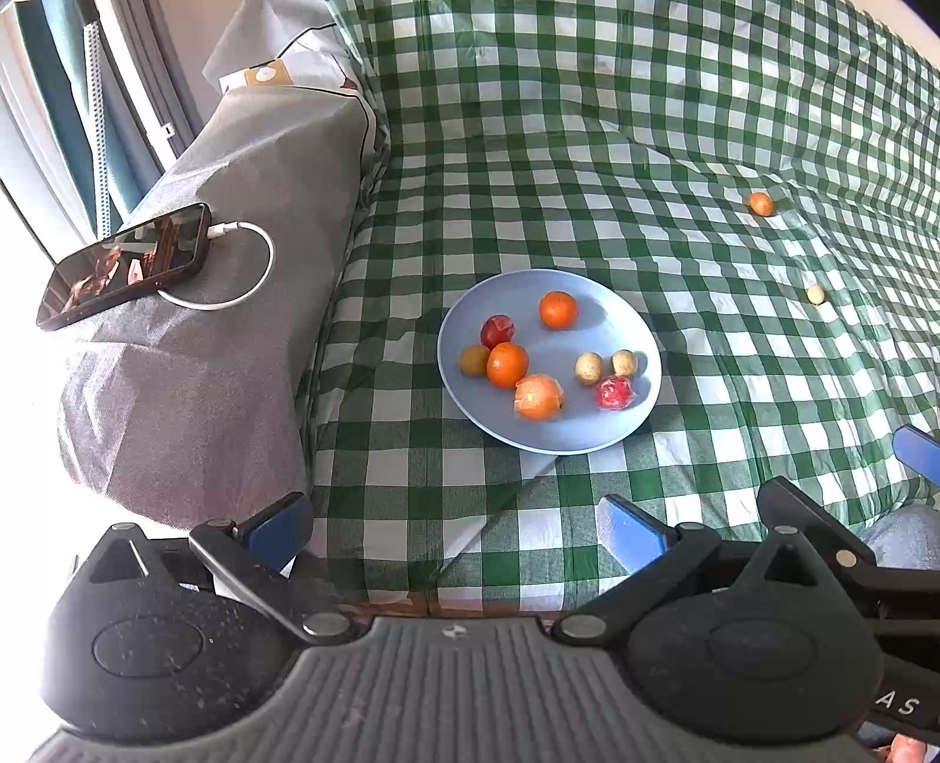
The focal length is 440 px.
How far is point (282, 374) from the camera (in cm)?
28.6
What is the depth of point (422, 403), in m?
0.37
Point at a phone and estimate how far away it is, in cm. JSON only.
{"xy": [161, 253], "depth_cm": 24.1}
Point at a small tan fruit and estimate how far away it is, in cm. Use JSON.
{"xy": [624, 364], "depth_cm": 36.3}
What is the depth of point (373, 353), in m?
0.40
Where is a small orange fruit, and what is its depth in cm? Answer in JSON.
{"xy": [507, 364], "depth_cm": 35.1}
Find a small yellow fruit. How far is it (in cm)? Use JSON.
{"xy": [471, 361], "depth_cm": 36.7}
